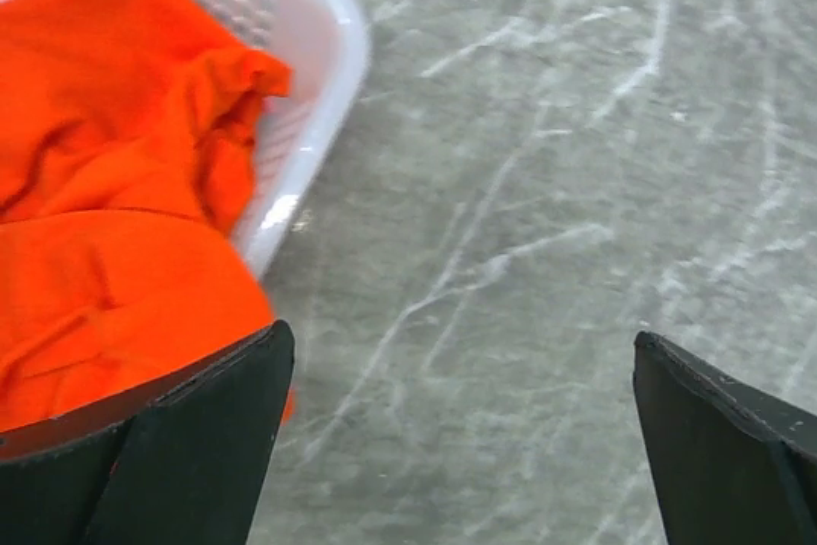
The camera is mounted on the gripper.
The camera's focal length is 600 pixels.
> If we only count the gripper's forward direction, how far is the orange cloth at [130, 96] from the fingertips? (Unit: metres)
~0.152m
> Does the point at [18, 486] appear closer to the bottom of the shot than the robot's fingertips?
Yes
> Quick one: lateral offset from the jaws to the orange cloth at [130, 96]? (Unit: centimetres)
Left by 16.0cm
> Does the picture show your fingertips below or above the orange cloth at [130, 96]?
Below
